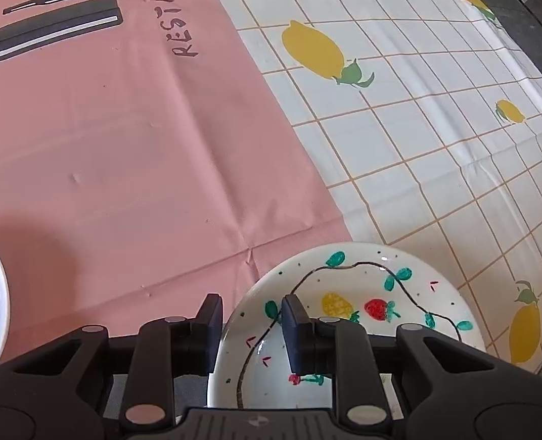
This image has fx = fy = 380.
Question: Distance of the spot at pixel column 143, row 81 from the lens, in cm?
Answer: Around 23.0 centimetres

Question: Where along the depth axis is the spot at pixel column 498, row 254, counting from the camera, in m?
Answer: Around 0.250 metres

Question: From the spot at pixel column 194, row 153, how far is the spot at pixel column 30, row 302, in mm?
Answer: Around 128 millimetres

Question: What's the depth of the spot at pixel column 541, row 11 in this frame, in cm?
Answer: Around 162.8 centimetres

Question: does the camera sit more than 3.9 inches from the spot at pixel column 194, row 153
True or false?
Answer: True

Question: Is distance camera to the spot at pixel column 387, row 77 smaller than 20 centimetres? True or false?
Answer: False

